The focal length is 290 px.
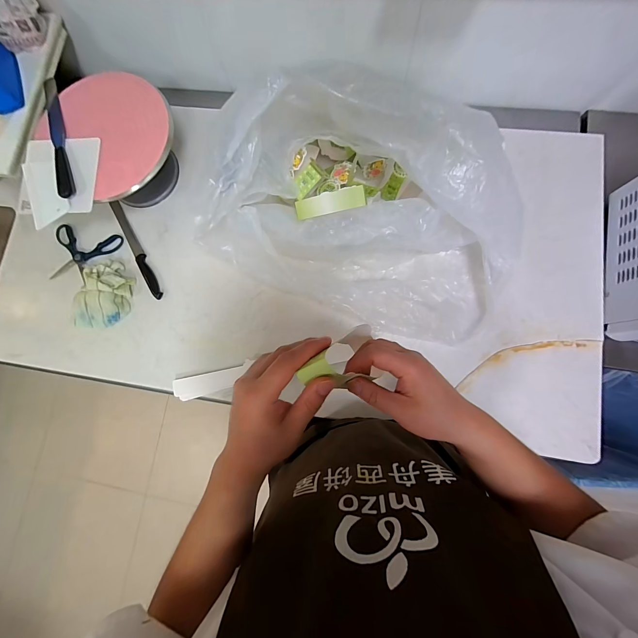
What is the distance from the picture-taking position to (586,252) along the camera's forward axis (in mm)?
651

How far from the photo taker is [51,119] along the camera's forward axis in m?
0.62

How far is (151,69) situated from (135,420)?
58.71 inches

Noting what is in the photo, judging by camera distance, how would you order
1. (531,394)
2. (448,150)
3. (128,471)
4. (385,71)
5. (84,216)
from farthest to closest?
(128,471) > (84,216) > (385,71) > (531,394) > (448,150)

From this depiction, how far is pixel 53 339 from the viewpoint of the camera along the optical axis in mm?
704

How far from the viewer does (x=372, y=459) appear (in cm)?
36.5

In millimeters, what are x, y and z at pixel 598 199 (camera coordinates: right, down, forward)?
(625, -266, 657)

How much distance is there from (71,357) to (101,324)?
0.367ft

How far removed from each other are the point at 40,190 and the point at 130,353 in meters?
0.37

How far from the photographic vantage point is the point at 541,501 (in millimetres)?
296

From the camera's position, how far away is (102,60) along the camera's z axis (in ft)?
2.48

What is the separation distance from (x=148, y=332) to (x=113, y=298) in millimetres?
106

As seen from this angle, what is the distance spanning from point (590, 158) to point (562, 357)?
1.492ft

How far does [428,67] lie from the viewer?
0.65 meters

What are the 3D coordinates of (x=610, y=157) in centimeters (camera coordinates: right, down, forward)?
(77.9, -43.2, 78.7)

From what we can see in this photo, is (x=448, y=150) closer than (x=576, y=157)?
Yes

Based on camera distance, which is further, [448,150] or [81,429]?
[81,429]

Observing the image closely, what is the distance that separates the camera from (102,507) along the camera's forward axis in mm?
1624

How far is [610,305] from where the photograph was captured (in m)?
0.61

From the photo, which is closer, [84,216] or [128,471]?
[84,216]

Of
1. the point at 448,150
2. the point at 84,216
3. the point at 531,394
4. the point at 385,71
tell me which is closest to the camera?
the point at 448,150

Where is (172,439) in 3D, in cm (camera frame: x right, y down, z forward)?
(-75.2, 62.0, 151.5)

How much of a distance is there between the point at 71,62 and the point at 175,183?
0.40m
